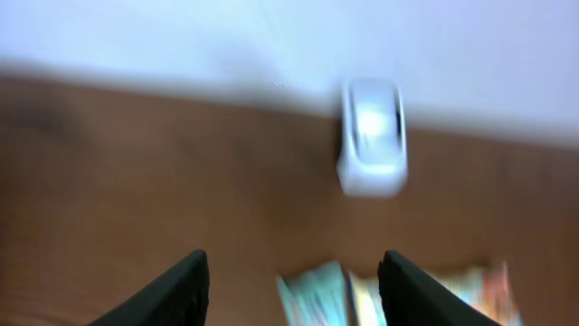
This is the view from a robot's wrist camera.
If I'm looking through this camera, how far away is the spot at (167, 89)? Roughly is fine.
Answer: I'd say 0.49 m.
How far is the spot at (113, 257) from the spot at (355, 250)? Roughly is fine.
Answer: Looks like 0.31 m.
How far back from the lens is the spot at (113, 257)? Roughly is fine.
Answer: 0.36 m.
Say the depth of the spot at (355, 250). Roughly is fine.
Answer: It's 0.40 m away.
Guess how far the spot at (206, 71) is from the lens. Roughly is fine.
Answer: Depth: 0.46 m.
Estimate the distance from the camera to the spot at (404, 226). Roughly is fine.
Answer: Looks like 0.43 m.
